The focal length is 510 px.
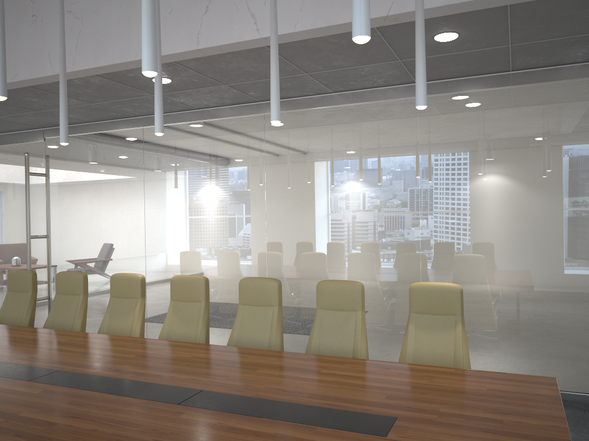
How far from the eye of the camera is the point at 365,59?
498 centimetres

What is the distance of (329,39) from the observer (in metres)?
4.40

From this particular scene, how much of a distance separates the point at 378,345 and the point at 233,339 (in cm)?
213

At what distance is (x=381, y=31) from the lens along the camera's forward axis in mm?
4247

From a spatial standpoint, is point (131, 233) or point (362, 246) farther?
point (131, 233)

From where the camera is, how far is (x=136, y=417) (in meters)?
2.76

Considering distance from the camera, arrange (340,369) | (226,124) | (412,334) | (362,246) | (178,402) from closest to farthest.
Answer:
(178,402)
(340,369)
(412,334)
(362,246)
(226,124)

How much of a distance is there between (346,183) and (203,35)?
2.56m

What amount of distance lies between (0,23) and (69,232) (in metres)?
5.90

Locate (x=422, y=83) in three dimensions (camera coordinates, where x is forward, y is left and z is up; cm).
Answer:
(312, -78, 84)

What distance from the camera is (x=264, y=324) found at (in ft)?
15.4

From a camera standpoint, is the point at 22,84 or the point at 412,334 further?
the point at 22,84

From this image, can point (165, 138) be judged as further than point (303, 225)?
Yes

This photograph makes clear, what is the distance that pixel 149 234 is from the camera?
7491 mm

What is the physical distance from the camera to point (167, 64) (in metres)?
5.03

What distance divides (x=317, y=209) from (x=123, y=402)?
152 inches

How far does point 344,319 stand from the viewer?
443 cm

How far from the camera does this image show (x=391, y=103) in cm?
605

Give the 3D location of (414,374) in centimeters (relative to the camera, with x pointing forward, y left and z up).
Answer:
(343, -81, -104)

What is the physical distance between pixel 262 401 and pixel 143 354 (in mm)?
1490

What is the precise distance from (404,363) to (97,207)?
5.83 m

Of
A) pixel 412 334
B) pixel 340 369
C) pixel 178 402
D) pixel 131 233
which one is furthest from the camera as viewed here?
pixel 131 233

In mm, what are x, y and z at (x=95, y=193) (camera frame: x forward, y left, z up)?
(7896, 3076, 414)
